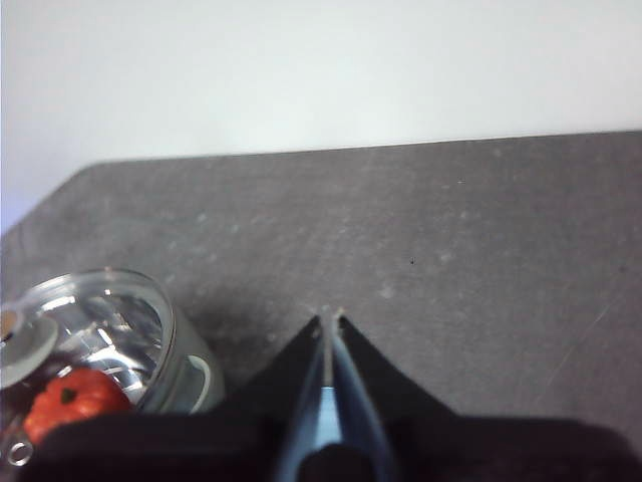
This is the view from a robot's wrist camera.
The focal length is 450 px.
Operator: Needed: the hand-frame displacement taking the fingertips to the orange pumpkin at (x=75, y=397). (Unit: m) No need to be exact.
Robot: Travel 0.21 m left, 0.19 m down and 0.20 m forward.
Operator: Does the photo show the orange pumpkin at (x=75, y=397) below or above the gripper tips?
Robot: The orange pumpkin at (x=75, y=397) appears below the gripper tips in the photo.
